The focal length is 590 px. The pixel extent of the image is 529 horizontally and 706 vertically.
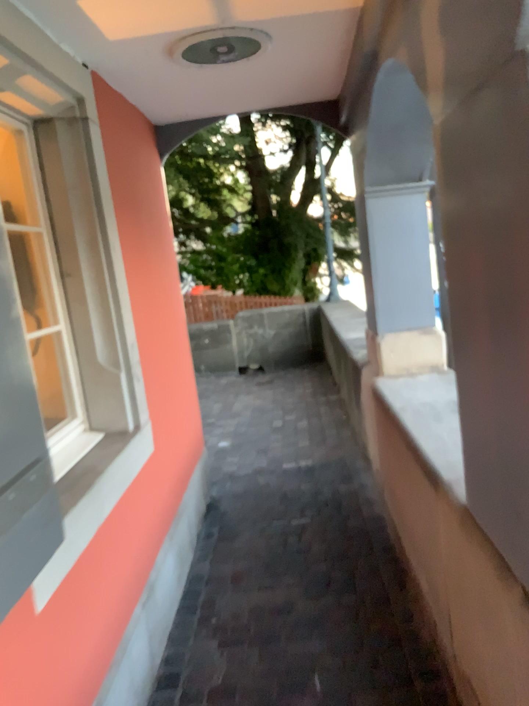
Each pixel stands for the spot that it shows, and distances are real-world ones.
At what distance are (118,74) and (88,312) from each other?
968 mm

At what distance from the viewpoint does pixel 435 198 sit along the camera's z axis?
1.43m

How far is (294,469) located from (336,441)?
0.60 metres

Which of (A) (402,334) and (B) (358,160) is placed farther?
(A) (402,334)

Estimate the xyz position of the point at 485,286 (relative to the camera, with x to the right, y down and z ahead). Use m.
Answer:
(0.43, -0.11, 1.15)

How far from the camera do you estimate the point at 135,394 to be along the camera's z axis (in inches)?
95.4

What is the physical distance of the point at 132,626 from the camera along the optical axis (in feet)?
6.42

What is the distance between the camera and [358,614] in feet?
7.52

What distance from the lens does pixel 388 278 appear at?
302 cm

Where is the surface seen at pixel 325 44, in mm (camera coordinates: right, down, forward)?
(240, -1167, 2305)

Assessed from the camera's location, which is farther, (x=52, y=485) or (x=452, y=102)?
(x=52, y=485)

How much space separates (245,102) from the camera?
2.96 meters

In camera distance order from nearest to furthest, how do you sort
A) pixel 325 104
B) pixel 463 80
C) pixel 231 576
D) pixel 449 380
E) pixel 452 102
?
1. pixel 463 80
2. pixel 452 102
3. pixel 231 576
4. pixel 449 380
5. pixel 325 104

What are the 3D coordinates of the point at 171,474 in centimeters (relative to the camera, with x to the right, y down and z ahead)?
(-44, 62, 283)

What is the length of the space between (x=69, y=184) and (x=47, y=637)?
1.52 meters

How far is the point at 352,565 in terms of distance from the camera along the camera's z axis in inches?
104

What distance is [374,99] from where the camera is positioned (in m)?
2.38

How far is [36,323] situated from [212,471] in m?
2.05

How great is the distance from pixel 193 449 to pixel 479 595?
227 cm

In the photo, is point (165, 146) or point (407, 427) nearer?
point (407, 427)

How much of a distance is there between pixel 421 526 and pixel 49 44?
196cm

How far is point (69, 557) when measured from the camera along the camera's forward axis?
1541mm

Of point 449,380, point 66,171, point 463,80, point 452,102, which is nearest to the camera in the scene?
point 463,80
